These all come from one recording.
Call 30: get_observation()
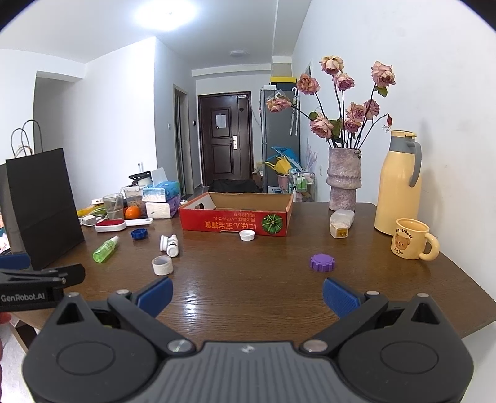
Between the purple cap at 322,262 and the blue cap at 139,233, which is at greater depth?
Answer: blue cap
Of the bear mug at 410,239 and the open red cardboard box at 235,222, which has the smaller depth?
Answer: bear mug
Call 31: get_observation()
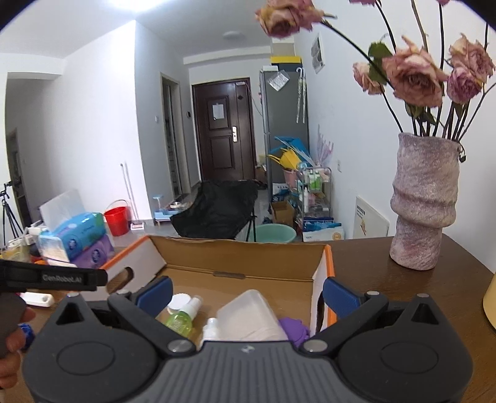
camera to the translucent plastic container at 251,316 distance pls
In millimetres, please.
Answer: 234
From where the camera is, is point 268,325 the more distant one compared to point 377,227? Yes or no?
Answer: no
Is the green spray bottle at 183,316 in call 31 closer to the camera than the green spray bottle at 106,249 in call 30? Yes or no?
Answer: yes
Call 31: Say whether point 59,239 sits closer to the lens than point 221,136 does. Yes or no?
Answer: yes
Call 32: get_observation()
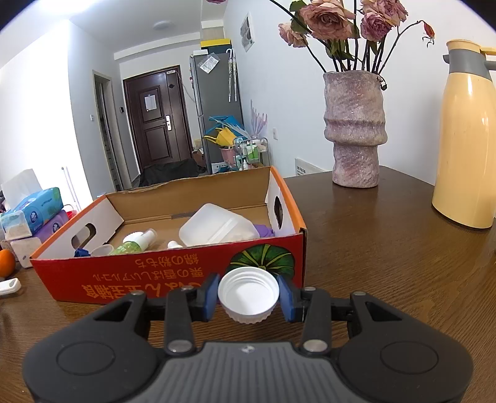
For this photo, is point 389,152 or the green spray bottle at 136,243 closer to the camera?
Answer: green spray bottle at 136,243
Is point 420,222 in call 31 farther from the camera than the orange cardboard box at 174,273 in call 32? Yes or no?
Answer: yes
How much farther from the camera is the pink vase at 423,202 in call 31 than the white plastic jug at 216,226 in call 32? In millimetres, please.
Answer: 48
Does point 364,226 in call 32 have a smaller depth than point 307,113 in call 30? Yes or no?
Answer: yes
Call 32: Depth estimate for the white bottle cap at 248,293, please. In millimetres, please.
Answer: 131
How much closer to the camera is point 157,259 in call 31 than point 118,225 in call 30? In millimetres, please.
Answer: 296
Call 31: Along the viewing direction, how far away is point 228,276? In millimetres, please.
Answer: 396
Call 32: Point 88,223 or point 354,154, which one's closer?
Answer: point 88,223
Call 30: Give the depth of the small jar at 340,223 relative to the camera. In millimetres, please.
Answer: 627
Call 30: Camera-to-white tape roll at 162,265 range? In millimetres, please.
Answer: 462
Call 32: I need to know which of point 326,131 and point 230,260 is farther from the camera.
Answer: point 326,131
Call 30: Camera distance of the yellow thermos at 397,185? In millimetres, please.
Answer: 560
